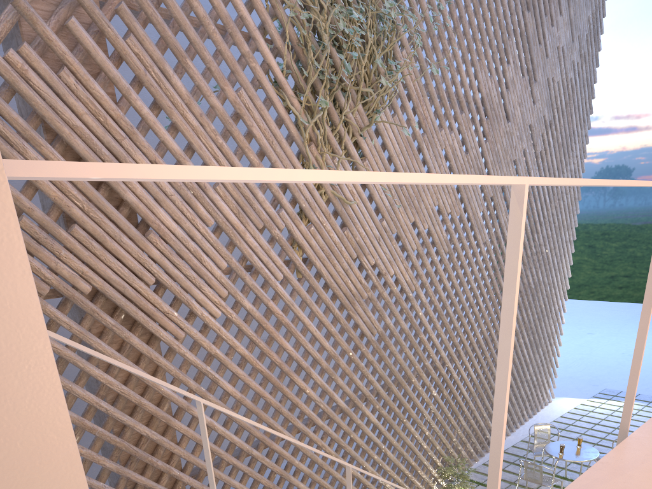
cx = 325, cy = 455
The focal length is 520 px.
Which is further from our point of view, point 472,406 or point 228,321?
point 472,406

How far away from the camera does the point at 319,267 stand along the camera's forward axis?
2.32 m

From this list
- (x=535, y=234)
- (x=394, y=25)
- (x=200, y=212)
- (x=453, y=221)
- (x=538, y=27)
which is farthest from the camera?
(x=535, y=234)

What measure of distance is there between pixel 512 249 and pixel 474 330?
3.26 m

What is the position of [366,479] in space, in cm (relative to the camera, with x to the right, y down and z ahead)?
(23, 14, 303)

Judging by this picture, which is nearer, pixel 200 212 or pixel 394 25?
pixel 200 212

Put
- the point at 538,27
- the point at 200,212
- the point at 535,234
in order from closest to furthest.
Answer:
the point at 200,212 → the point at 538,27 → the point at 535,234

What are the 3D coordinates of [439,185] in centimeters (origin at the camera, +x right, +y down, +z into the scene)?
(63, -150, 292)

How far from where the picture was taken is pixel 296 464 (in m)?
2.51

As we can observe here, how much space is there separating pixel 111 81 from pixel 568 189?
13.8 feet

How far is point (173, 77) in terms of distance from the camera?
5.32 feet

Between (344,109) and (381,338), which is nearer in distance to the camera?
(344,109)

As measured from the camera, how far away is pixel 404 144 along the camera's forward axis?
2606mm

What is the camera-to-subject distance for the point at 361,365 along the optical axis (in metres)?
2.73

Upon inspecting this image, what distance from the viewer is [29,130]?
136 centimetres

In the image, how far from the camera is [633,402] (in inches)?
43.9

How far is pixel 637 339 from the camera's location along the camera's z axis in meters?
1.07

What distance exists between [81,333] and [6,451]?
1.55 metres

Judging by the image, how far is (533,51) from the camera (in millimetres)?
3440

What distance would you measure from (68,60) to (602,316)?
10.3 m

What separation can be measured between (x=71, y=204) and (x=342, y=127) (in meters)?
1.29

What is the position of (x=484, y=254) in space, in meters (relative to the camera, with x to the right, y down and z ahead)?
(1.07, -1.36, 3.55)

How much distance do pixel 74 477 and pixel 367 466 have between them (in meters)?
2.79
